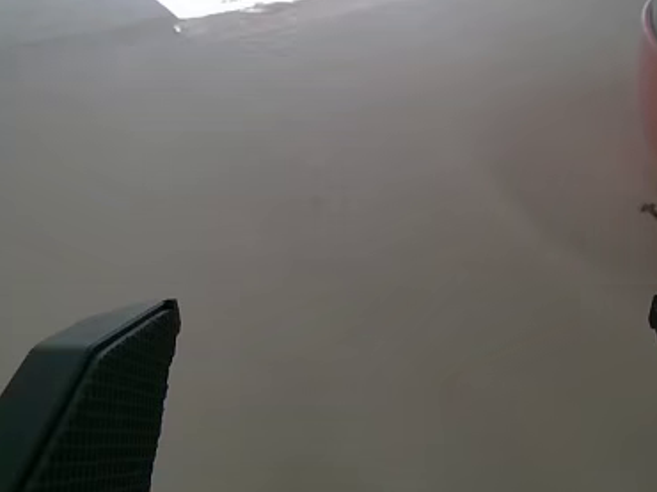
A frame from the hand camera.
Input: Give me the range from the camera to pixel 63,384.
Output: Maybe 71 millimeters.
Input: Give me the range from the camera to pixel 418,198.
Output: Maybe 238 millimeters.
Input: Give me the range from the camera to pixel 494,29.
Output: Maybe 344 millimeters.
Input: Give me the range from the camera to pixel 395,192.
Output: Maybe 240 millimeters.
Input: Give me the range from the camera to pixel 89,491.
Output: Maybe 71 millimeters.
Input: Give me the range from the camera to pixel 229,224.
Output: Maybe 224 millimeters.
